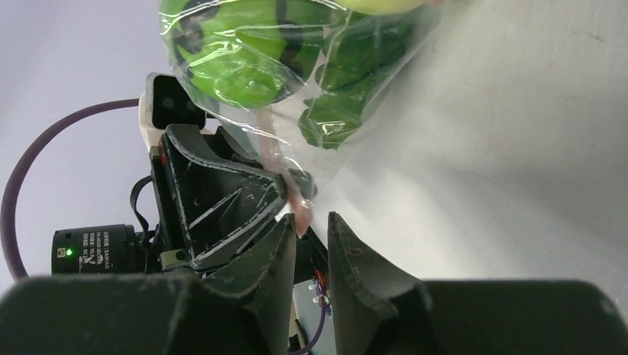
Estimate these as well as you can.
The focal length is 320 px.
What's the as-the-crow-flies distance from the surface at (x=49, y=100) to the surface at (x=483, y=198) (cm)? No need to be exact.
Estimated: 74 cm.
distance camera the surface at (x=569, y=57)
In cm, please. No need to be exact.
The depth is 9 cm.
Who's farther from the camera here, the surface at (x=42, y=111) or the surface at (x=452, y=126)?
the surface at (x=42, y=111)
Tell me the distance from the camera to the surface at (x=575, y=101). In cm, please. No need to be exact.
It's roughly 9 cm from the lens.
